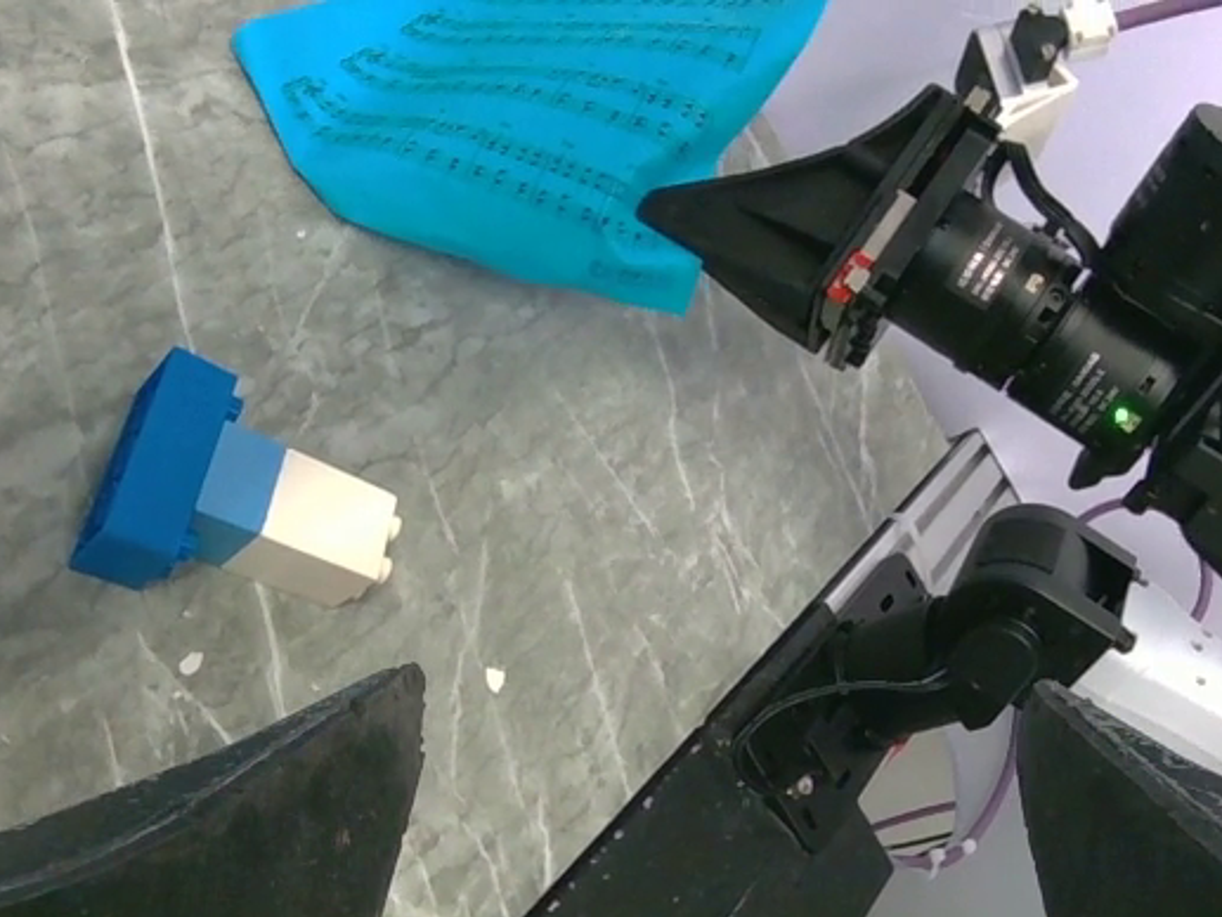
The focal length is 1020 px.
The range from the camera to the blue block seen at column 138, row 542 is 0.27 m.
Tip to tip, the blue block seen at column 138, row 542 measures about 0.07 m.
